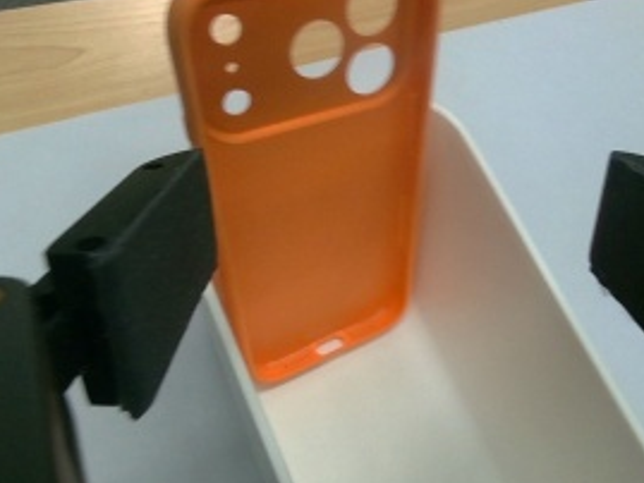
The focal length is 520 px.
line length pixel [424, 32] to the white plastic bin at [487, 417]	153 millimetres.
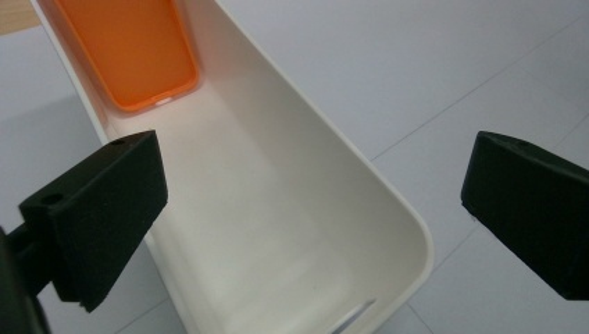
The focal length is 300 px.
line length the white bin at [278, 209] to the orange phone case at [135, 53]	164 millimetres.
